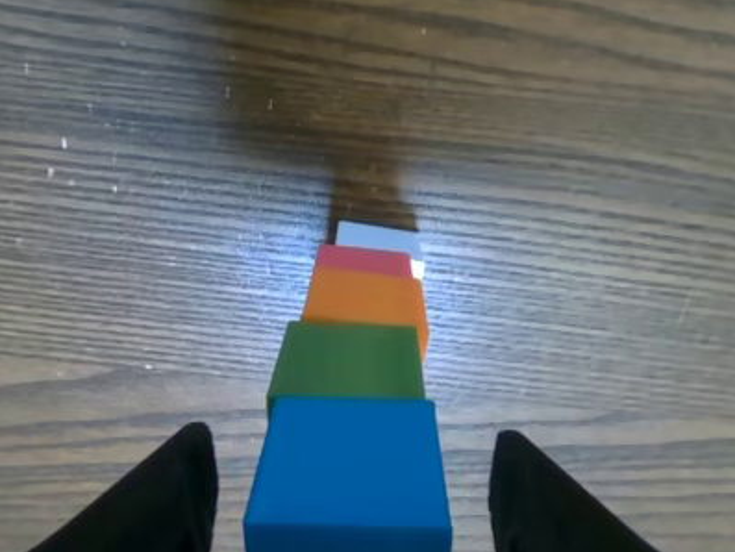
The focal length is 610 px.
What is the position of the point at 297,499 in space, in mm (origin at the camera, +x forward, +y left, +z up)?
(76, 9, -28)

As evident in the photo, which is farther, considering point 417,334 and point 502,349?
point 502,349

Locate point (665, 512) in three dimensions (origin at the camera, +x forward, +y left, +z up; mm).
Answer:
(239, -116, -92)

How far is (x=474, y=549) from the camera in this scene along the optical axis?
9.69 inches

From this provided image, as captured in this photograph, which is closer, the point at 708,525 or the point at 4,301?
the point at 4,301

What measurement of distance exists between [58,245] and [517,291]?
15.2 centimetres

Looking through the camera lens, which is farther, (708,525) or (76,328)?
(708,525)

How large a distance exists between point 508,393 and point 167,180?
0.14 meters

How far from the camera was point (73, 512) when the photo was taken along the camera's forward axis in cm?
24.1

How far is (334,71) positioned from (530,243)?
3.21 inches

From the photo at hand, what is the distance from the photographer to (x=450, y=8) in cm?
17.0

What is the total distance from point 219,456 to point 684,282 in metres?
0.18

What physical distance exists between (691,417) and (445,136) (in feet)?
0.45

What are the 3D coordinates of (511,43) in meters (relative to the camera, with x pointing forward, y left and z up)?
(0.173, -0.041, 0.066)

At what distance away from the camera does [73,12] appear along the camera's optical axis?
170 mm

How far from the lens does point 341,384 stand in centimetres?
10.0

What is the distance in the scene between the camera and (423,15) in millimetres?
170

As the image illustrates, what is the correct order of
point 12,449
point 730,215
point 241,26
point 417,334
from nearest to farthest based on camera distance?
point 417,334 → point 241,26 → point 730,215 → point 12,449

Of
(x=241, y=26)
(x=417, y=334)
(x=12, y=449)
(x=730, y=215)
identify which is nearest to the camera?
(x=417, y=334)

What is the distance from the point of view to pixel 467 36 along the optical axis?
17.2cm

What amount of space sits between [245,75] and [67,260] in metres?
0.09

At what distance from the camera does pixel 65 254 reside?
198 mm

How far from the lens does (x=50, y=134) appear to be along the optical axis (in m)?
0.18
